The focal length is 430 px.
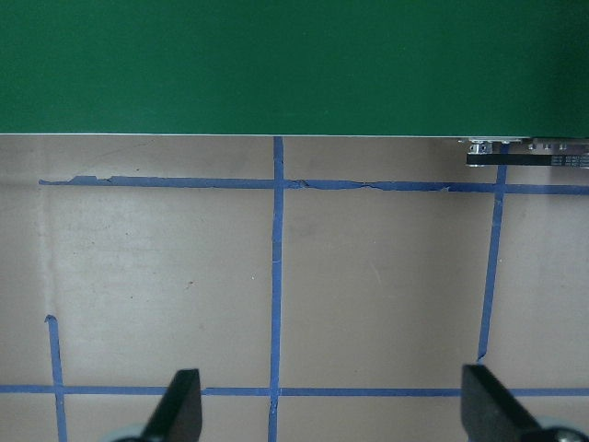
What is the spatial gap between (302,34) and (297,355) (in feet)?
1.099

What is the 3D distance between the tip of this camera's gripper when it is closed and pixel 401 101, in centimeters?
27.2

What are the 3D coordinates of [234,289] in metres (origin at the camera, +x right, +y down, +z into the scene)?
(-0.072, 0.079, 0.467)

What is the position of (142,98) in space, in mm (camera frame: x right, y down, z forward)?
(-134, -101, 360)

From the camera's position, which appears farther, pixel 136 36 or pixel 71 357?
pixel 71 357

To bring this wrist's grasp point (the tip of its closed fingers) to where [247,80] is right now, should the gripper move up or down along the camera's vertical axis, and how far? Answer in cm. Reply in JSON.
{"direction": "up", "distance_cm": 17.6}

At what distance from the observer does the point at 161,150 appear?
439mm

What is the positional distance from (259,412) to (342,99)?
0.361 meters

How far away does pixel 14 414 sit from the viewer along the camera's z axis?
488mm

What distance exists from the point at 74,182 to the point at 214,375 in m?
0.260

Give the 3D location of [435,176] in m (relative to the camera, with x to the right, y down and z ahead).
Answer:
(0.143, -0.044, 0.450)

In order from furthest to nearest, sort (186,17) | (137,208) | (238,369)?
(238,369) → (137,208) → (186,17)

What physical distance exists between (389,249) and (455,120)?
156 millimetres

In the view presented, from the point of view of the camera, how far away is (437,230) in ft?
1.510

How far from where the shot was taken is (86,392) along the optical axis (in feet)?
1.594

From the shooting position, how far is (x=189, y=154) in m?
0.440

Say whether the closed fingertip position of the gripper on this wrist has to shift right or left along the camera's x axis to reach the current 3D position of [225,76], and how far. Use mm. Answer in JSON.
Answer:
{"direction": "left", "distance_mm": 74}

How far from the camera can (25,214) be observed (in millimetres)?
447

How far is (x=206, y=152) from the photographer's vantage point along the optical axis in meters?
0.440

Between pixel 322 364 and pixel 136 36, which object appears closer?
pixel 136 36

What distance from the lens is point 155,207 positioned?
0.449 metres

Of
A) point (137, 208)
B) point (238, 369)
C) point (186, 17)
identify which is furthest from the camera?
point (238, 369)

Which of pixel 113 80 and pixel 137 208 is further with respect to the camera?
pixel 137 208

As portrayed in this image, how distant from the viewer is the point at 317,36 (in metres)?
0.356

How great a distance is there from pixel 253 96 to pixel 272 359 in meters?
0.291

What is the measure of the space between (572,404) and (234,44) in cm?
54.7

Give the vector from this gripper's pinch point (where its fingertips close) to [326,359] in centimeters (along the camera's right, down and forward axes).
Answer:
(1.9, 10.1, 32.4)
